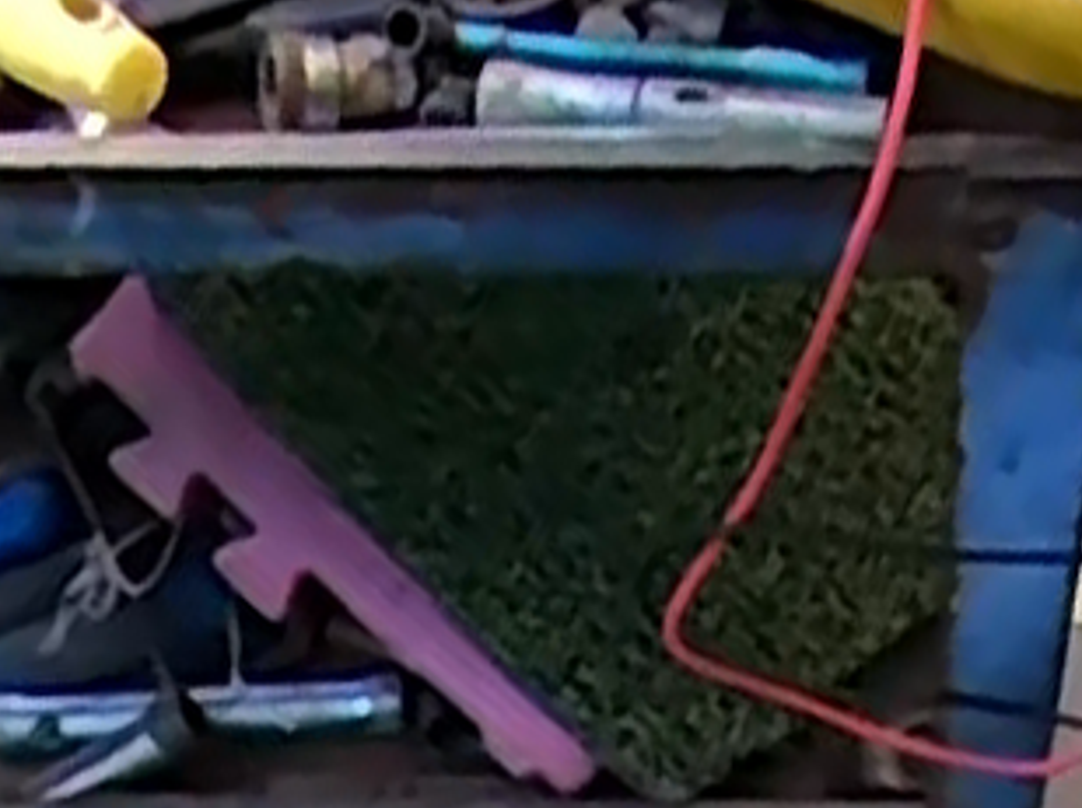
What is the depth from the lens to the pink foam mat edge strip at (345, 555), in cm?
77.0
